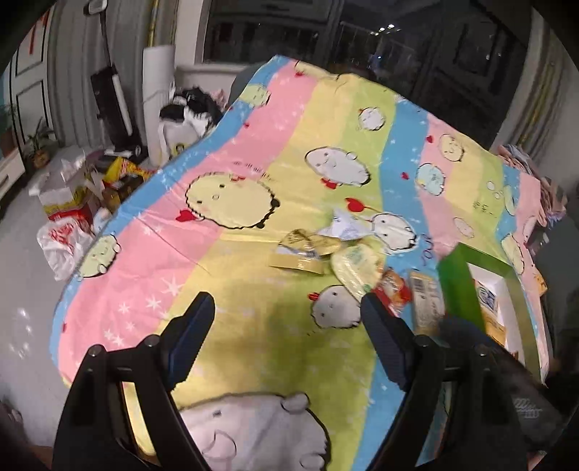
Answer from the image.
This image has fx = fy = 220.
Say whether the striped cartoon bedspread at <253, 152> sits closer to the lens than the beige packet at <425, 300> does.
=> No
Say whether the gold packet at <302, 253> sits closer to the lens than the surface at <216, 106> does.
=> Yes
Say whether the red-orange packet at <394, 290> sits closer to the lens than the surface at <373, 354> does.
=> No
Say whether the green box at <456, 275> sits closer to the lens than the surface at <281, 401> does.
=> No
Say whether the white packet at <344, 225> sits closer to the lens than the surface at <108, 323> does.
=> No
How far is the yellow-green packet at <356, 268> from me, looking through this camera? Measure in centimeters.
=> 27.0 cm
